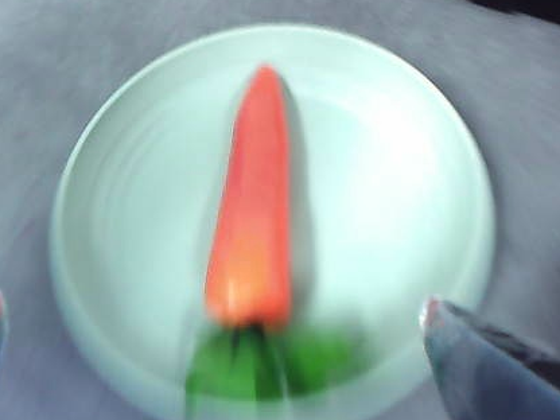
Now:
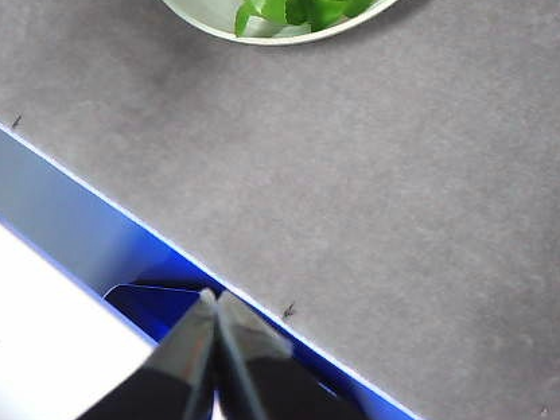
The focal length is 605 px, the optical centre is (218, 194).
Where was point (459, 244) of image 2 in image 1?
out of view
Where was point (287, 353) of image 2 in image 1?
on the gripper
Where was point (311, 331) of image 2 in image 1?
out of view
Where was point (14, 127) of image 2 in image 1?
out of view
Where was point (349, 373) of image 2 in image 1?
out of view
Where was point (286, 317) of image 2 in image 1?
out of view
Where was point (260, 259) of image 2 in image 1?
out of view
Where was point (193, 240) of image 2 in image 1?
out of view
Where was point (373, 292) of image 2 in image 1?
out of view
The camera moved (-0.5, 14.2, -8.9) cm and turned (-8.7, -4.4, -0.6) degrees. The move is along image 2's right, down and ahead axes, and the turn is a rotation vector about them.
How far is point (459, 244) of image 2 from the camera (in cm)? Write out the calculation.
In image 1: out of view, so can't triangulate
Estimated depth ≈ 31.2 cm
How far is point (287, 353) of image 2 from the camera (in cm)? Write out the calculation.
In image 1: it moves with the camera, so can't triangulate
Estimated depth ≈ 10.6 cm
